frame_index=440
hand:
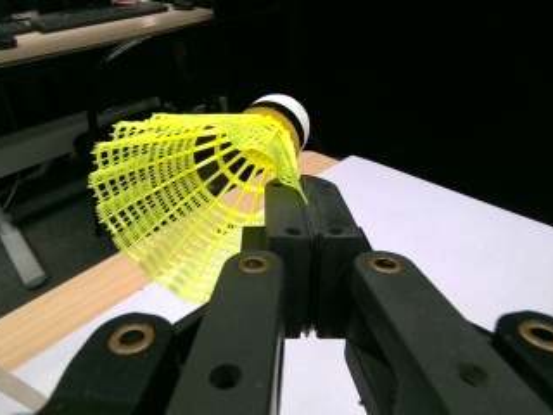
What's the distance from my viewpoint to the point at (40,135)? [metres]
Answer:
1.41
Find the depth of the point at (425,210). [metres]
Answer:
0.50
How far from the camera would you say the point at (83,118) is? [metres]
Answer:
1.51
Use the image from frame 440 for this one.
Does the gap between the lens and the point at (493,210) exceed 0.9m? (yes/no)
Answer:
No.
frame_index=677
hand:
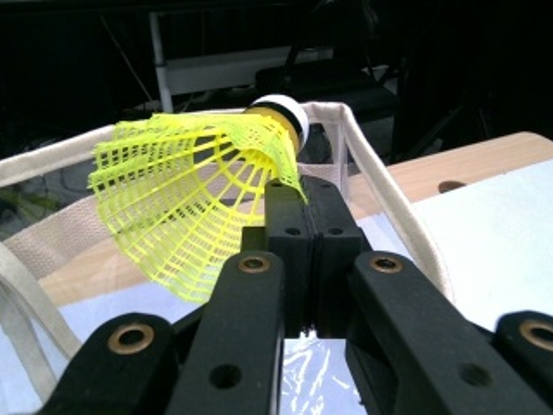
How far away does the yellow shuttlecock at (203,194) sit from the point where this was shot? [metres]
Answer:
0.16
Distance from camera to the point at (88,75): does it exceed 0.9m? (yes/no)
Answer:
Yes.
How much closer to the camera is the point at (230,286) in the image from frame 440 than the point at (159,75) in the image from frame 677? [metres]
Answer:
1.41
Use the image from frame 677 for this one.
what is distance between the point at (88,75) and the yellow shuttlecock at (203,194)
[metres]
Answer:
1.56
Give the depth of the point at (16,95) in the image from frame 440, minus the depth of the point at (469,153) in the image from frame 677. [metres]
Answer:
0.84
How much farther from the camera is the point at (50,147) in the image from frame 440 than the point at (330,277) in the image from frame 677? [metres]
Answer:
1.37
